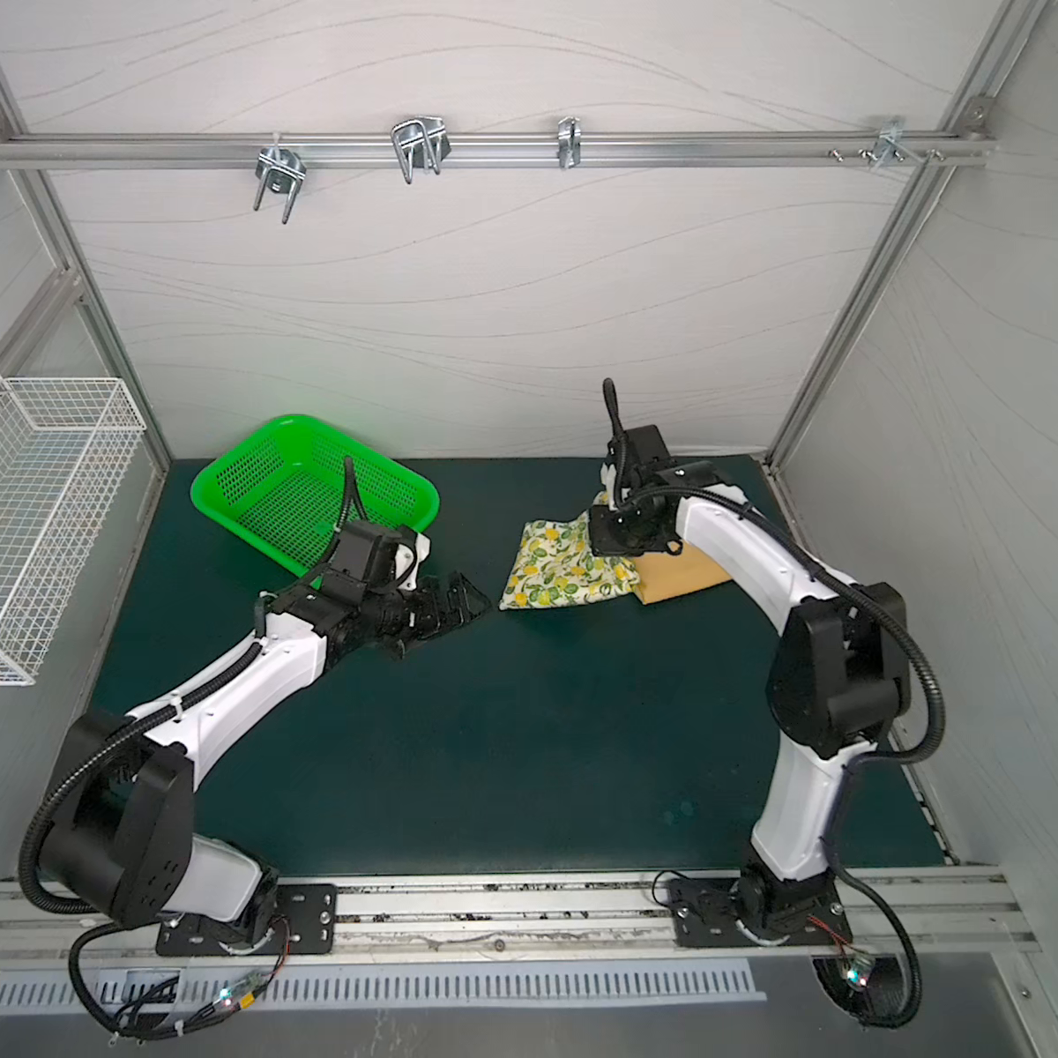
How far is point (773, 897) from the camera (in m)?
0.665
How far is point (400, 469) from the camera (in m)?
1.109
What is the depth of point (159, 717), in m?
0.467
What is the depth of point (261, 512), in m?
1.150
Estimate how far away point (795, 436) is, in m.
1.208
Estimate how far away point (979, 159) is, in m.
0.815
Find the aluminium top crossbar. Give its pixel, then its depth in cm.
(853, 145), 81.8 cm
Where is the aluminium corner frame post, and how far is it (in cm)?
(974, 125), 79.8 cm
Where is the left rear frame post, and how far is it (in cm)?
(47, 212), 87.5 cm
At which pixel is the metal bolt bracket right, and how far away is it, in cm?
(892, 141), 78.5 cm
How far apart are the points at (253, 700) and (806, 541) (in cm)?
105.2
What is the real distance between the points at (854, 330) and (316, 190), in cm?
85.6
